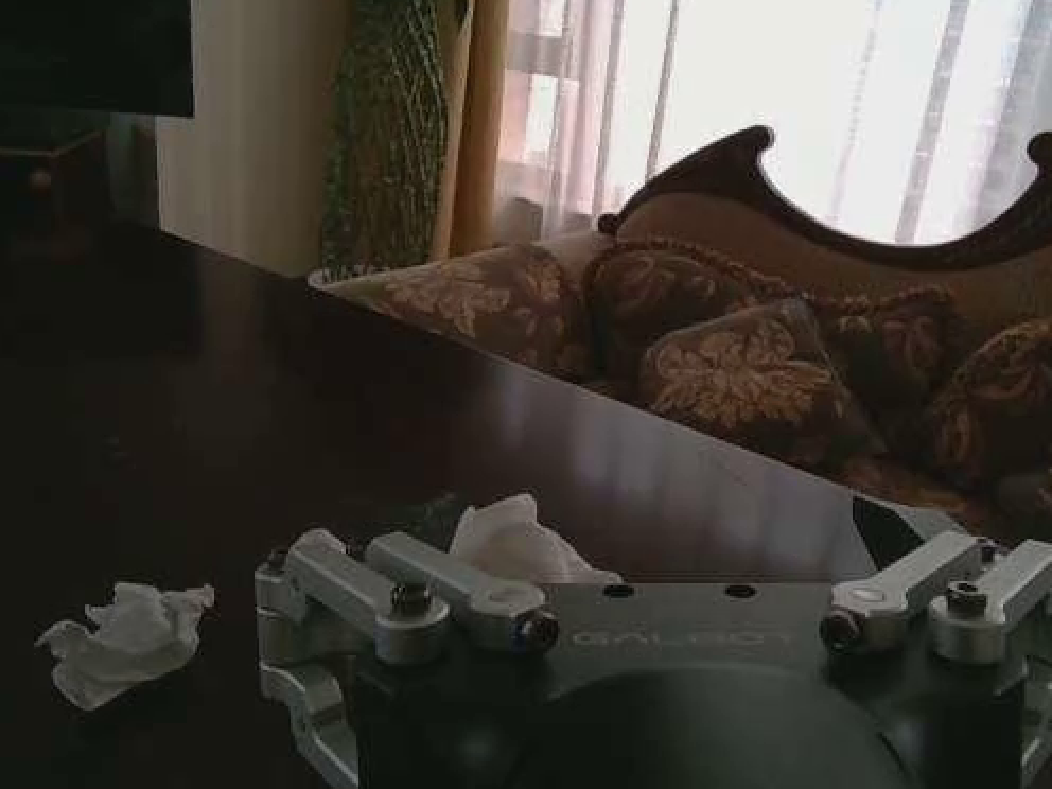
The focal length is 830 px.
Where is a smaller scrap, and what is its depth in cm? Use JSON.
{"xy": [130, 637], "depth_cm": 25.7}
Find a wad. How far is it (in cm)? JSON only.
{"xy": [512, 539], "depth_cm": 28.6}
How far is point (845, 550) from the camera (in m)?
0.399
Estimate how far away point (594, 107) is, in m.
2.523
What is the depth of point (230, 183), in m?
2.547
